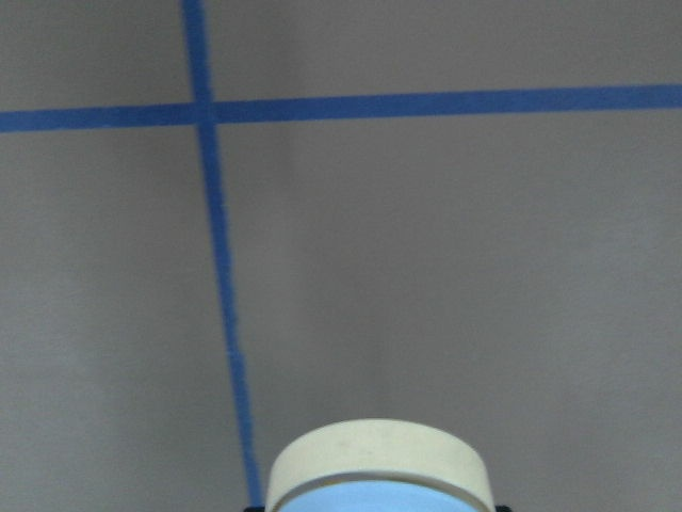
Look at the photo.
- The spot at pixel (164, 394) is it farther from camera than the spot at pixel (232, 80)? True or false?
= true
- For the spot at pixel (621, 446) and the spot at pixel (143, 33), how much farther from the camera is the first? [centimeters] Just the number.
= 7
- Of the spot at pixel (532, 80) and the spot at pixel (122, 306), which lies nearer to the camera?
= spot at pixel (532, 80)
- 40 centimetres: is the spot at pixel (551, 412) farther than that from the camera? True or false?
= false
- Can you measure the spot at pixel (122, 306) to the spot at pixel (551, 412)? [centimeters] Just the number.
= 25
